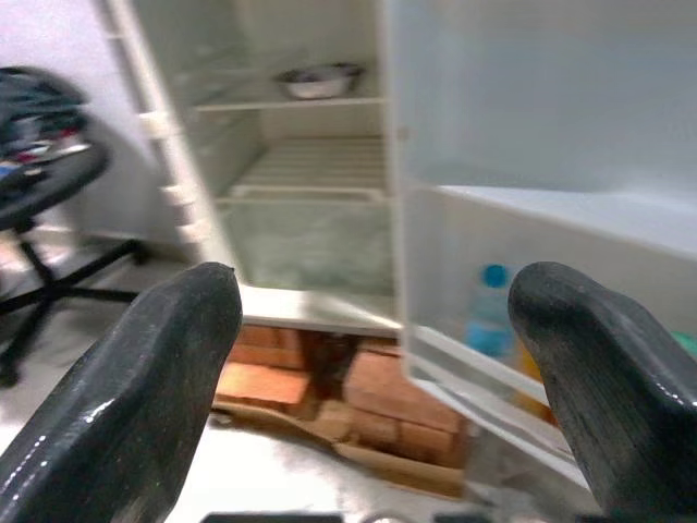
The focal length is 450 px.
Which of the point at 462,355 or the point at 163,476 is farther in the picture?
the point at 462,355

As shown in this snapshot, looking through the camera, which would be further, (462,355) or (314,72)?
(314,72)

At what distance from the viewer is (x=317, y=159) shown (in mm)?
903

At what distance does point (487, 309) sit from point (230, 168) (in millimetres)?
597

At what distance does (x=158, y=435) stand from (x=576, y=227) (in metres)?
0.41

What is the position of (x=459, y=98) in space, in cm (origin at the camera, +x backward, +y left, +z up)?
(-47.6, -11.8, 17.5)

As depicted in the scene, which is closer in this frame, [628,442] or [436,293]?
[628,442]

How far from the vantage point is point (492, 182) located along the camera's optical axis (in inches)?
18.48

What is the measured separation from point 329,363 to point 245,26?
74.4 cm

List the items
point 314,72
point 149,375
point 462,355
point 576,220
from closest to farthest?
point 149,375 → point 576,220 → point 462,355 → point 314,72

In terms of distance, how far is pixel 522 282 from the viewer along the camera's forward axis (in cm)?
9.6

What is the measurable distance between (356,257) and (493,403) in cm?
39.1

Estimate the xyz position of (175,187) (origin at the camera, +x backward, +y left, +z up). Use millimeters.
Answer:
(-780, 304, 129)

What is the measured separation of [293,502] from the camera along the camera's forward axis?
2.716ft

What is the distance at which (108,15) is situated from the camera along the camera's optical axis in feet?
2.05

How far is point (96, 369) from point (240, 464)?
941 mm

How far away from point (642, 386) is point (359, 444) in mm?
875

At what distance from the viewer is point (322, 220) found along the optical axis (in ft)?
2.74

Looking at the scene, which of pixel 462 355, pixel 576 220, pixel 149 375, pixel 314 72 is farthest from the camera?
pixel 314 72

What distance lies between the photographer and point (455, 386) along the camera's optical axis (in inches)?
24.02

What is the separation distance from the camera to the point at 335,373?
1024 mm

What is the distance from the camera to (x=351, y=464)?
870 mm

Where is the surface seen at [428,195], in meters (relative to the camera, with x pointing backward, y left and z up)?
(-0.510, -0.091, 0.075)
